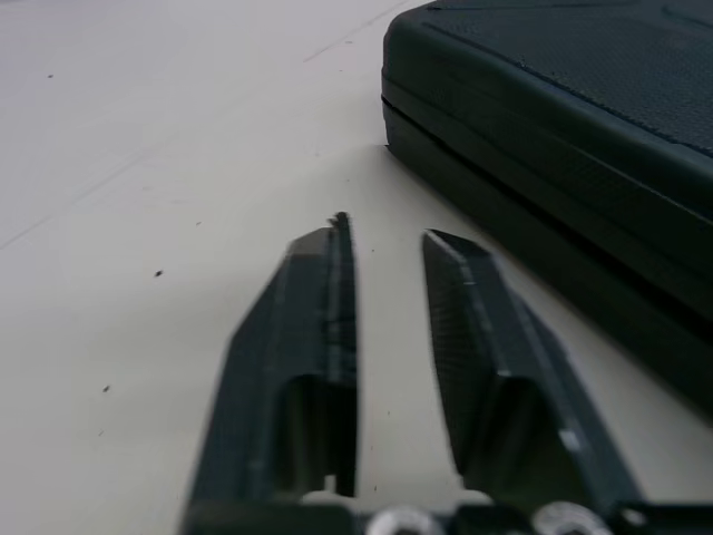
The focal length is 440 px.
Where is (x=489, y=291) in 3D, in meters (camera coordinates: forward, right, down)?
(0.068, 0.021, 0.004)

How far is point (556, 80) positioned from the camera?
132 millimetres

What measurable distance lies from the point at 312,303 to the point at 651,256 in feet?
0.34

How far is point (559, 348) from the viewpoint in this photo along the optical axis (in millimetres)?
63

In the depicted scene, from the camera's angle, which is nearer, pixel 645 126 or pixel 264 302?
pixel 264 302

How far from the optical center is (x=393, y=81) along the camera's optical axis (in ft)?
0.61

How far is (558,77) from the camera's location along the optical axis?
0.438ft

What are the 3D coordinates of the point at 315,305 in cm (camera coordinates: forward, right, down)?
(6.5, -0.6, 0.6)

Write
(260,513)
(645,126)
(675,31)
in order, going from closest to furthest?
(260,513), (645,126), (675,31)

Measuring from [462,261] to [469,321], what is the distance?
0.50 inches

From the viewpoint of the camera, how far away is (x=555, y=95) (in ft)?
0.42

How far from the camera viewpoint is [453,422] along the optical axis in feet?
0.24

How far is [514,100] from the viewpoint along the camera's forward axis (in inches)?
5.39

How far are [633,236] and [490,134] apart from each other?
0.186ft

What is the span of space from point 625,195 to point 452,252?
0.07 m

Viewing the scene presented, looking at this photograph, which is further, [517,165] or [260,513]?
[517,165]

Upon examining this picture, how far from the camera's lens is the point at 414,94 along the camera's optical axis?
0.581 feet

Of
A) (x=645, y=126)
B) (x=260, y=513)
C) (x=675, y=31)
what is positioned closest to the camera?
(x=260, y=513)

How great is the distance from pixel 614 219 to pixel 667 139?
0.02 m

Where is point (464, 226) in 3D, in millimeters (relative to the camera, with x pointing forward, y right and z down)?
(179, 45, -16)

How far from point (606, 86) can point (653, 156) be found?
0.03 m

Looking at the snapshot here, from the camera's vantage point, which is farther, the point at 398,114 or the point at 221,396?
the point at 398,114

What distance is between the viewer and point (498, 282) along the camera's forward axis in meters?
0.07
